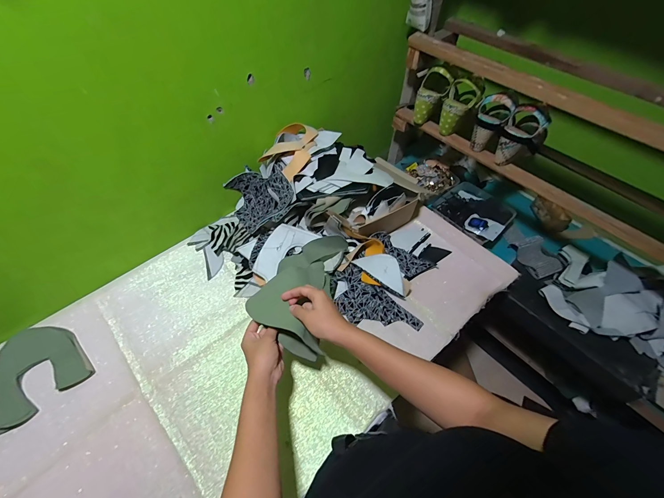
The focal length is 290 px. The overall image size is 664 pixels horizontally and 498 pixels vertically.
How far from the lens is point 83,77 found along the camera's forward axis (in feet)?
1.42

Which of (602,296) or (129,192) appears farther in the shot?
(602,296)

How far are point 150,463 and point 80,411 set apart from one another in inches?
6.64

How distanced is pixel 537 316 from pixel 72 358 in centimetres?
108.8

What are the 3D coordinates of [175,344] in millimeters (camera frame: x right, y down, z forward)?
(-320, 196, 598)

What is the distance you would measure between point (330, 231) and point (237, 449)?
47.1 cm

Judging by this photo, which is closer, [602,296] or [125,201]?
[125,201]

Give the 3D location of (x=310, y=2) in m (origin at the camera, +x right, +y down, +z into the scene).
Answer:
(-0.046, -0.510, 0.603)

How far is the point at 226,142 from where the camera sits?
2.159ft

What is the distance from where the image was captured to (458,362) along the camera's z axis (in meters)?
1.19

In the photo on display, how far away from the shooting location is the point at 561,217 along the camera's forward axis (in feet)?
3.14

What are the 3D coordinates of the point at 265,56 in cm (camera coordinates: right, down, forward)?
(-13.8, -39.6, 60.2)

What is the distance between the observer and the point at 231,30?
0.52 metres

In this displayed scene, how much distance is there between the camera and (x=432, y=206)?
3.064ft

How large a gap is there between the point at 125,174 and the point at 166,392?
16.50 inches

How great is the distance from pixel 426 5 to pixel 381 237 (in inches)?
23.24

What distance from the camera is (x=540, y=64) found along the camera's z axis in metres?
0.75

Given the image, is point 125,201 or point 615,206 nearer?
point 125,201

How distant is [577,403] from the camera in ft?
3.37

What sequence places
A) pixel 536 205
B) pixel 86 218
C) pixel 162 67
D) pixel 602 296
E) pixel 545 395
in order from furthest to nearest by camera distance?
pixel 545 395, pixel 536 205, pixel 602 296, pixel 86 218, pixel 162 67

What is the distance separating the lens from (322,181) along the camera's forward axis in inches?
26.39

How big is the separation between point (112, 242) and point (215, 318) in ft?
0.91

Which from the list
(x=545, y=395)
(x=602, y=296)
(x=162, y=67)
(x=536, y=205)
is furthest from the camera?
(x=545, y=395)
